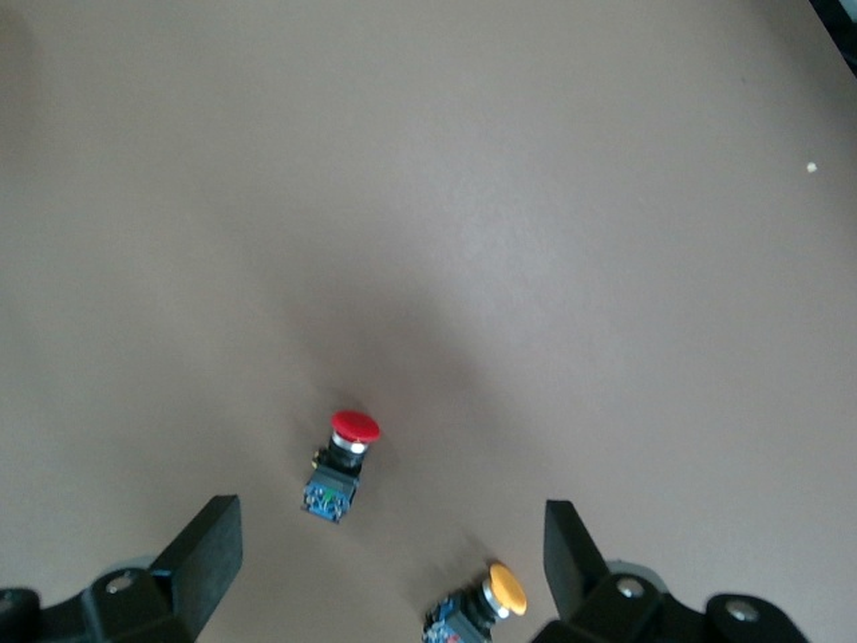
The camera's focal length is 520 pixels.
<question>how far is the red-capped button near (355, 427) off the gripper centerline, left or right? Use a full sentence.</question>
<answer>Centering the tool tip on the red-capped button near (355, 427) calls for a sideways translation of 1.7 inches to the left.</answer>
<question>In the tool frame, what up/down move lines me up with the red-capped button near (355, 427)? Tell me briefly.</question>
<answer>Move 1.7 inches down.</answer>
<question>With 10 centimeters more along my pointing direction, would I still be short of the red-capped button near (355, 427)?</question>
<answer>yes</answer>
